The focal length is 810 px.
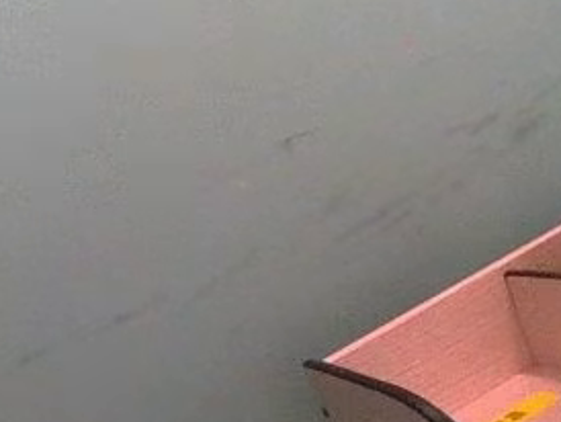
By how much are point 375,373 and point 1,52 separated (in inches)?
10.15

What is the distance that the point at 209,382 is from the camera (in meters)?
0.468

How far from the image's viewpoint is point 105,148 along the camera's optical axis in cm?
43.5

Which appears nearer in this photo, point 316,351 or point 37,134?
point 37,134

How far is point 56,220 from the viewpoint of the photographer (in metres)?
0.424

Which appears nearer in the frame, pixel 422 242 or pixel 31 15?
pixel 31 15

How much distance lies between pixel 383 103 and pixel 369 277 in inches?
4.22

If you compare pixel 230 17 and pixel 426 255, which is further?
pixel 426 255

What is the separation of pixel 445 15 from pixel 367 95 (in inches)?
2.95

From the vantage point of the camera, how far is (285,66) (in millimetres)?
480

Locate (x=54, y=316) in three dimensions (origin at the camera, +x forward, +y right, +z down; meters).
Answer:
(0.425, -0.122, 0.057)

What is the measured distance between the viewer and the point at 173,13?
1.474ft

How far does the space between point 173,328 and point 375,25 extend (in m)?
0.219

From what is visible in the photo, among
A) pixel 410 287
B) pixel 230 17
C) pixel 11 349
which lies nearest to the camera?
pixel 11 349

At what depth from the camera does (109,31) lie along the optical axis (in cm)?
43.4

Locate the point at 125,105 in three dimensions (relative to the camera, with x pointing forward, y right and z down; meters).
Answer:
(0.439, -0.084, -0.057)

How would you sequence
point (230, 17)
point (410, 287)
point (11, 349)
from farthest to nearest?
point (410, 287)
point (230, 17)
point (11, 349)

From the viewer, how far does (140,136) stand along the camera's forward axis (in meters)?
0.443

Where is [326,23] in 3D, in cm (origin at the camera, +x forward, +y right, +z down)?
(49.2, 2.6, -10.9)

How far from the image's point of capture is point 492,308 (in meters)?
0.466

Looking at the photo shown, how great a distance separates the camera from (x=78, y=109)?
1.402 feet

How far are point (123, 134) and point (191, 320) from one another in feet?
0.368

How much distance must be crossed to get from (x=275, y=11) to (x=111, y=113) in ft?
0.374
